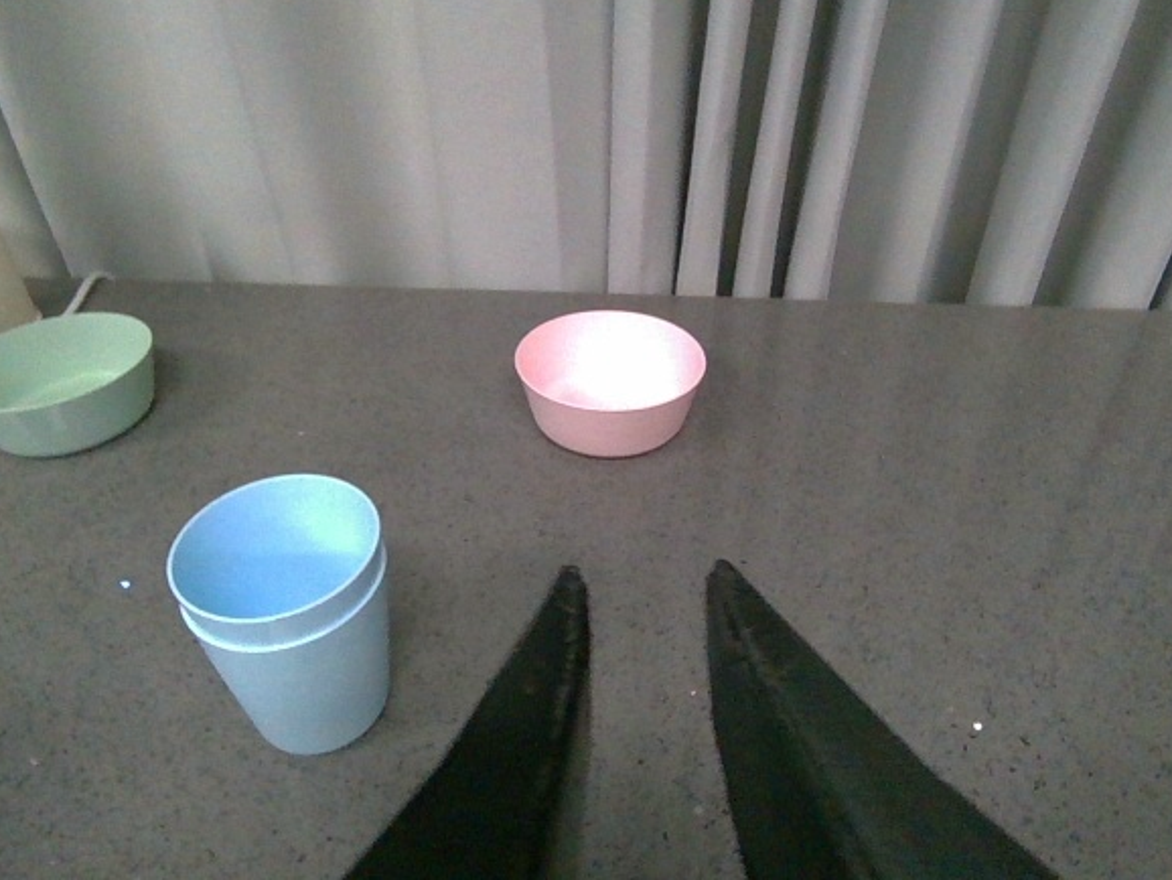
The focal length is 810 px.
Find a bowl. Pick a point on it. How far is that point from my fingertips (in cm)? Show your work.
Where the fingertips would meet: pixel (641, 584), depth ≈ 10.0 cm
Bowl: pixel (611, 378), depth ≈ 56.0 cm
Ahead = object depth - fingertip depth = 56.0 - 10.0 = 46.0 cm
Right of the fingertips ≈ 1.5 cm
Down from the fingertips ≈ -4.0 cm
Straight-line distance = √(ahead² + right² + down²) = √(46.0² + 1.5² + (-4.0)²) = 46.2 cm
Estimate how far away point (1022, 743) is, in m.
0.334
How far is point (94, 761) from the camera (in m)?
0.328
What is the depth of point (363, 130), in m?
0.650
